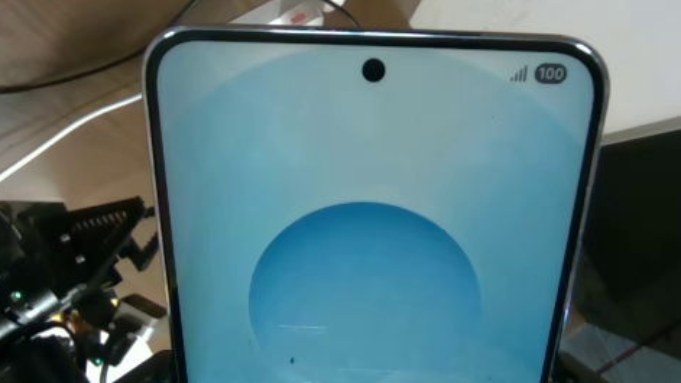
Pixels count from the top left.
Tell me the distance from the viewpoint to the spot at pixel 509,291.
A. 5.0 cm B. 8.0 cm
B
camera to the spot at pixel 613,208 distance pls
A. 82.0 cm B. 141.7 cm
A
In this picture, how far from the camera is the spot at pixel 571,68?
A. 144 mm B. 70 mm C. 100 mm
B
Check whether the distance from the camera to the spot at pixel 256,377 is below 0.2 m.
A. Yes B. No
A
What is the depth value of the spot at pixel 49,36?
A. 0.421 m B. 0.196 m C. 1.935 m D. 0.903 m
A
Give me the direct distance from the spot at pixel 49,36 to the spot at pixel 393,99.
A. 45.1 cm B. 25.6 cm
A
